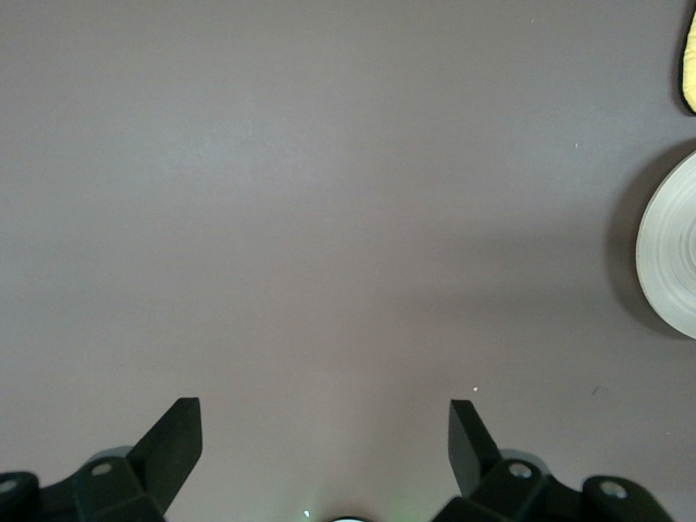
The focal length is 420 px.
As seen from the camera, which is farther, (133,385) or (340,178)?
(133,385)

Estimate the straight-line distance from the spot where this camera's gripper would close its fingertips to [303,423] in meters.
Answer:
0.568

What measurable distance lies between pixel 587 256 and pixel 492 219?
155mm

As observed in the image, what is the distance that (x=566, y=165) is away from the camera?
602mm

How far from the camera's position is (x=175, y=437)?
12.8 centimetres

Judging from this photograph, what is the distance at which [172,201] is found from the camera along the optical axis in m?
0.636

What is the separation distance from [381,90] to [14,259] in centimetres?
62.8

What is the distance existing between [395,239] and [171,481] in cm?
52.7

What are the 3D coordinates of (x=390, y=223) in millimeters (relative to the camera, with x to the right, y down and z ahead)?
(59, -63, 626)

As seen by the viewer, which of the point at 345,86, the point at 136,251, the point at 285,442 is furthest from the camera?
the point at 285,442

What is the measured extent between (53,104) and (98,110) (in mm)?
68

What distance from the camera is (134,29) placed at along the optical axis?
59.4 cm

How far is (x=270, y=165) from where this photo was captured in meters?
0.619

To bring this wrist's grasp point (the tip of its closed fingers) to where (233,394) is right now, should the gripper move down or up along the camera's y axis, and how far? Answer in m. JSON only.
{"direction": "down", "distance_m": 0.148}

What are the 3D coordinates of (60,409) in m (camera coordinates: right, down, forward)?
(-0.494, 0.244, 0.708)

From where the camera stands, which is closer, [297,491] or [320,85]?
[320,85]

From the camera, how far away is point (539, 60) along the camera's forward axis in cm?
57.8

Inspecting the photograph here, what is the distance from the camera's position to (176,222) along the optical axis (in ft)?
2.104

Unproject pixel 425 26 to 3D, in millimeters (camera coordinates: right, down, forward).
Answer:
(102, -329, 576)

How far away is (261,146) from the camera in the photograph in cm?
61.5

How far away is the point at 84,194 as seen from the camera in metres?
0.640

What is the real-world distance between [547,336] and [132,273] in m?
0.655

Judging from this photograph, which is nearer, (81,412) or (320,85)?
(320,85)

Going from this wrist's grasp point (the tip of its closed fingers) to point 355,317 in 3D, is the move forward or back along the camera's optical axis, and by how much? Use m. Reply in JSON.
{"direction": "forward", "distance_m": 0.491}

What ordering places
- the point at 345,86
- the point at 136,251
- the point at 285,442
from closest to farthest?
the point at 345,86 < the point at 136,251 < the point at 285,442

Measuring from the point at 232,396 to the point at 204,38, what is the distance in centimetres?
54.5

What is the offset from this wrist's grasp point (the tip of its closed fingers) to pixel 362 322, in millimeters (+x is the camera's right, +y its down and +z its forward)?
(28, 26, 492)
